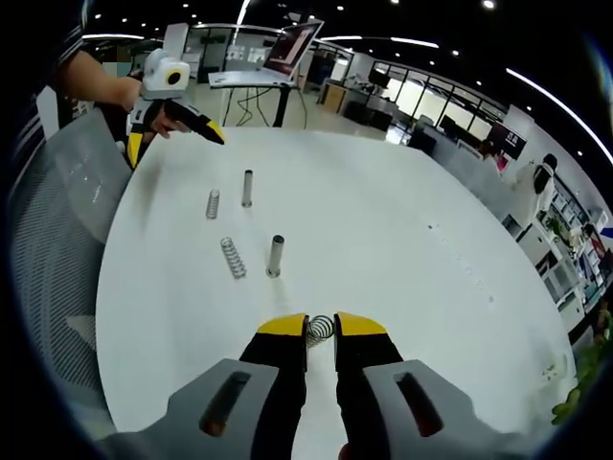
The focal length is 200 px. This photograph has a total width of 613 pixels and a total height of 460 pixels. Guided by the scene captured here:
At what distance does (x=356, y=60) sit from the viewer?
4286 mm

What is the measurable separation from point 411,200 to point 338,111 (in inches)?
187.74

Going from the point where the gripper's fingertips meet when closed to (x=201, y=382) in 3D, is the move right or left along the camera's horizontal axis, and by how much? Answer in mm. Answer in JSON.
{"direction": "left", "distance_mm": 40}

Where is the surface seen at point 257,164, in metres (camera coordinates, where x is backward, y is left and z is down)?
(-0.396, 0.118, -0.131)

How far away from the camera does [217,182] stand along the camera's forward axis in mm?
320

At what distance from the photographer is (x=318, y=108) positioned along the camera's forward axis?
433.3 centimetres

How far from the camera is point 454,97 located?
139.90 inches

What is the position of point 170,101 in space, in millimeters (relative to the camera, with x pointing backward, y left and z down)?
(-214, 230, -202)

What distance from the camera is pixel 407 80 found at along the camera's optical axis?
4170 millimetres

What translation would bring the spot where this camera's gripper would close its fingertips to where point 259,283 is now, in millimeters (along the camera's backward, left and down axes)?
(-86, 65, -1)

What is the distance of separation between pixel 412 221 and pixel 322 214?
0.20 meters

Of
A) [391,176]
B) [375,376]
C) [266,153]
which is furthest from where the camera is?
[391,176]

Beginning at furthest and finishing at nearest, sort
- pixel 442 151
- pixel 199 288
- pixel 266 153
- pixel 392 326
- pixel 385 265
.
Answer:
pixel 442 151 > pixel 266 153 > pixel 385 265 > pixel 392 326 > pixel 199 288

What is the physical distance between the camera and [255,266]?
0.23m

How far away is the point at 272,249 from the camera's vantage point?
196 millimetres

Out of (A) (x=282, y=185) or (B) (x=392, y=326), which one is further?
(A) (x=282, y=185)

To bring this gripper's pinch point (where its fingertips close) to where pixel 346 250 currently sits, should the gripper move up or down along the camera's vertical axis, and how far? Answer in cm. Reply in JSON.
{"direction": "up", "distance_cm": 3.0}

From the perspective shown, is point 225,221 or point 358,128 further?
point 358,128

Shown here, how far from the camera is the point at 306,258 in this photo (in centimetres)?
25.4

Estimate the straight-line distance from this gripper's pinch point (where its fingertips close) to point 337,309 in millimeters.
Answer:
94

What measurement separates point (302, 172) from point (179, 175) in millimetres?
249

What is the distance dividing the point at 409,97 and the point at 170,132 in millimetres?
6007

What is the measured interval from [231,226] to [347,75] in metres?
6.12

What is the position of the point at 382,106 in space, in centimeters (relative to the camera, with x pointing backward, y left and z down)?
(-432.3, -173.9, -308.6)

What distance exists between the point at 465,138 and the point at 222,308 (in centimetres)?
553.1

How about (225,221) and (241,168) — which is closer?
(225,221)

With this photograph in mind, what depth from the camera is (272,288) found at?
21.2cm
